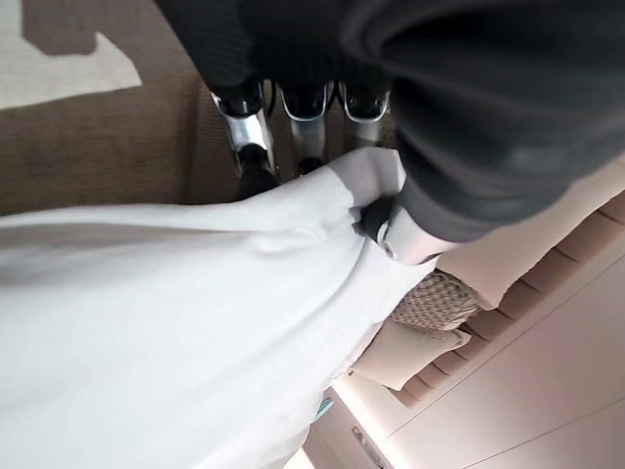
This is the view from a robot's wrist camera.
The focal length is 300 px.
depth at point (x=588, y=274): 1.038m
depth at point (x=505, y=322): 1.158m
point (x=505, y=322) to point (x=516, y=327) dist: 0.040m
point (x=472, y=332) z-depth: 1.215m
Euclidean distance point (x=522, y=46) to point (x=511, y=32): 0.006m
distance camera to point (x=539, y=141): 0.123m
3D distance between point (x=472, y=332) and point (x=588, y=274): 0.431m
depth to point (x=522, y=46): 0.097m
